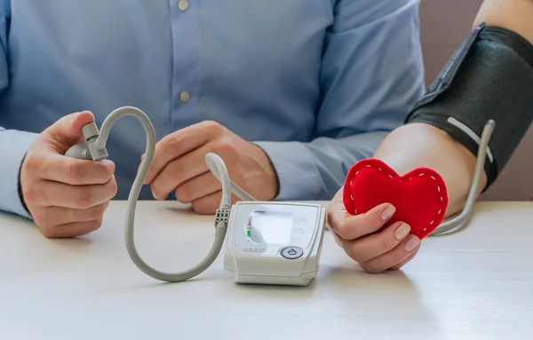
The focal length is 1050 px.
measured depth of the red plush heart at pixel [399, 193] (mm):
1065
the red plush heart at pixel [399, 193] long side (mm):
105
